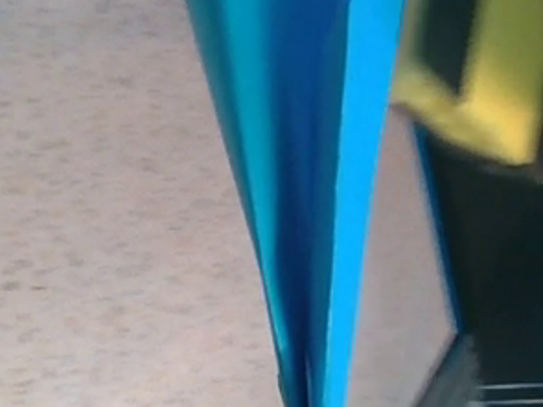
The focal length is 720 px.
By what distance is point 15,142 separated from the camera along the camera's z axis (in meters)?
0.259

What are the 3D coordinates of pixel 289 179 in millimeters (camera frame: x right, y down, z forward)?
(2, -2, 72)

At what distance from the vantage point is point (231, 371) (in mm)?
353

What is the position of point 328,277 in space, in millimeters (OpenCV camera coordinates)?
(6, 8, 74)

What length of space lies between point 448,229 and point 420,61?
0.599 m

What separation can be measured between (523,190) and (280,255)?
25.73 inches

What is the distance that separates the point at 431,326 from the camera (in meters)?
0.642

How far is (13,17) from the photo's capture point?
0.267 m

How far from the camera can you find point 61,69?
0.932 ft

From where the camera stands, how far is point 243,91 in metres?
0.068

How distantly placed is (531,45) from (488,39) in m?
0.018

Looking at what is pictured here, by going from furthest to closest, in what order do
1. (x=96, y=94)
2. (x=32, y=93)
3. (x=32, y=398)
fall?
(x=96, y=94) → (x=32, y=93) → (x=32, y=398)

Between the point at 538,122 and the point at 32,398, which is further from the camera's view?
the point at 32,398

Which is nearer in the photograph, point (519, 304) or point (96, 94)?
point (96, 94)

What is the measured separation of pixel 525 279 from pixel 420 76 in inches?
23.76

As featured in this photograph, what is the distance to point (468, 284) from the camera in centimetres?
72.3

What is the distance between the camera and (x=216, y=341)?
0.346 metres

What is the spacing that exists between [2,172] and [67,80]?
5.3 cm

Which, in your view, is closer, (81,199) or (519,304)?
(81,199)

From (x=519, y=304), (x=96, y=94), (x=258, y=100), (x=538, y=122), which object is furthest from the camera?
(x=519, y=304)

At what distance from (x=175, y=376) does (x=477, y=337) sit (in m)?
0.493

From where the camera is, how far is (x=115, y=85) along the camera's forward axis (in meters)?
0.311

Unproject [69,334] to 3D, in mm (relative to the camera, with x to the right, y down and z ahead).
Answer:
(-75, 49, 266)
